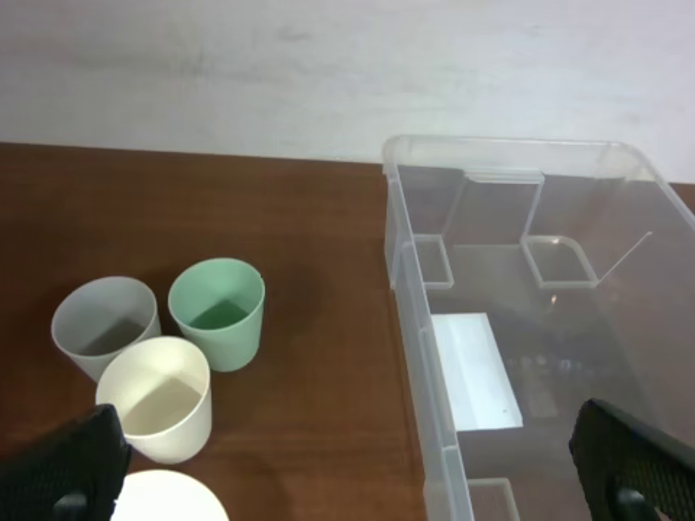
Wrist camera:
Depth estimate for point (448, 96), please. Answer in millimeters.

595 mm

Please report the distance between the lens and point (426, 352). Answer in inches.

12 in

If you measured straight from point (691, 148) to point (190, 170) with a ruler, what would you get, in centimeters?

69 cm

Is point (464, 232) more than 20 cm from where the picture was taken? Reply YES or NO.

YES

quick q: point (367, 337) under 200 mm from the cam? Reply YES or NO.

NO

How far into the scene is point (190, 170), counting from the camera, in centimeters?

62 cm

